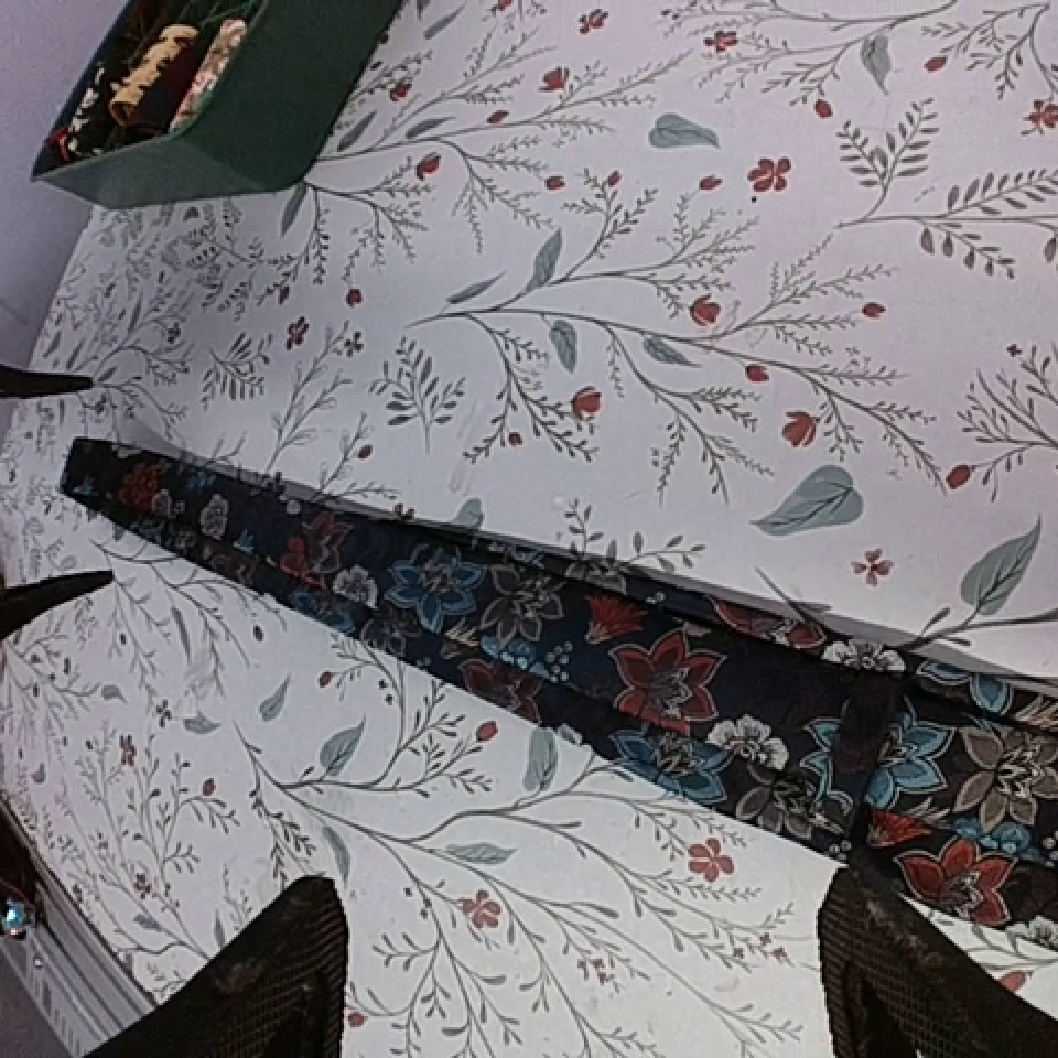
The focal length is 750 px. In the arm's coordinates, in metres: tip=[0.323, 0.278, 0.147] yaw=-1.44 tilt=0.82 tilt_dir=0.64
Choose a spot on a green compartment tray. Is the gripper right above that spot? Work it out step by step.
Green compartment tray: at (256, 133)
Going straight down, the gripper lands at: (778, 802)
Offset right in the picture ≈ -0.224 m
Offset up in the picture ≈ 0.316 m
Picture right, in the arm's axes = (cos(yaw), sin(yaw)) = (cos(-1.44), sin(-1.44)) = (0.130, -0.991)
Picture up, in the arm's axes = (-sin(yaw), cos(yaw)) = (0.991, 0.130)
Move = offset right * picture right + offset up * picture up = -0.224 * (0.130, -0.991) + 0.316 * (0.991, 0.130) = (0.284, 0.263) m
Target = tip + move = (0.323, 0.278) + (0.284, 0.263) = (0.607, 0.541) m
Length of the move = sqrt(0.284^2 + 0.263^2) = 0.387 m
Lined up (within 0.02 m)? 0.387 >= 0.02, so no
